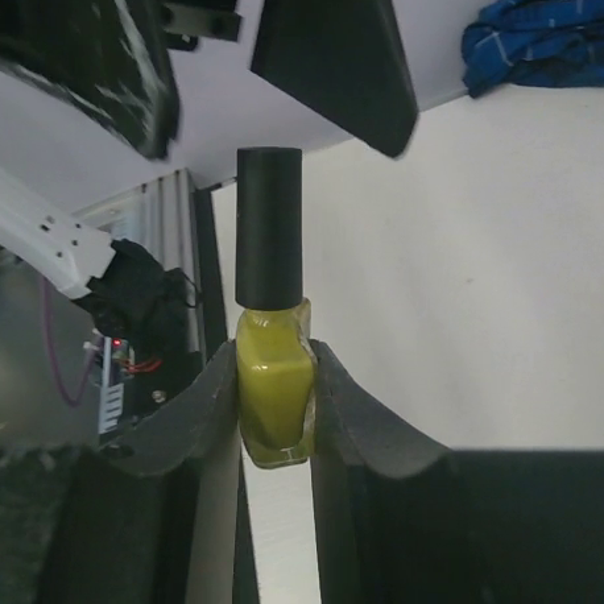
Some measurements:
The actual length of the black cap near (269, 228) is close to 36 millimetres.
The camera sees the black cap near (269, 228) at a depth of 113 millimetres.
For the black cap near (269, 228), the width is 15 millimetres.
